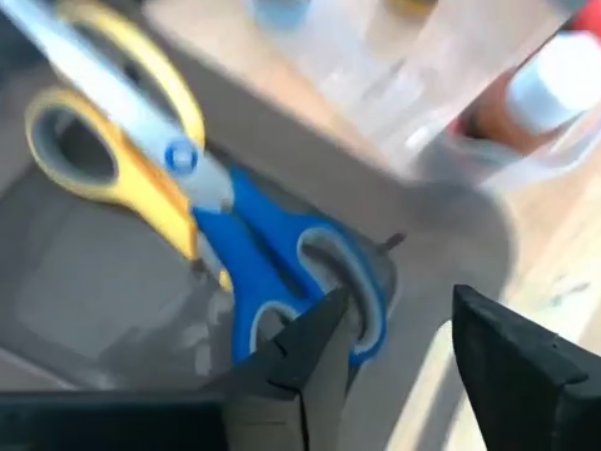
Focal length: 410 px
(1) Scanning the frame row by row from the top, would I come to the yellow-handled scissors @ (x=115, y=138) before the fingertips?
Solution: yes
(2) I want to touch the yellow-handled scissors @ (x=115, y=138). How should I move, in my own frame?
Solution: left: 102 mm / up: 36 mm / forward: 56 mm
